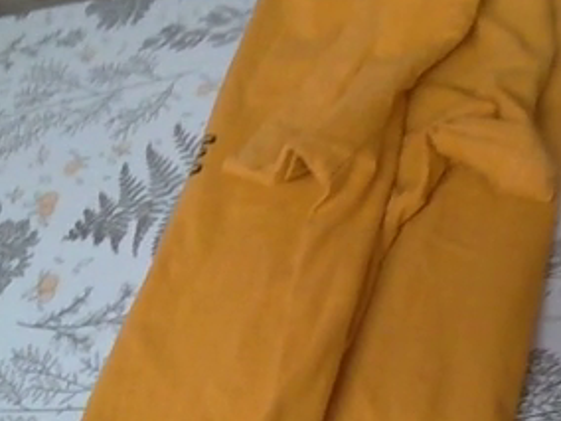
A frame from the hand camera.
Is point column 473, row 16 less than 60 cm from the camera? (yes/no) Yes.
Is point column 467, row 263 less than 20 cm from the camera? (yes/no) No.
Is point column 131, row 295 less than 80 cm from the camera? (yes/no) Yes.
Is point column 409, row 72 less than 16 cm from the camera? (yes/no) No.
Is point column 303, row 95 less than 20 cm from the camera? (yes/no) No.
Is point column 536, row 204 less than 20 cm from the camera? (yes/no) No.
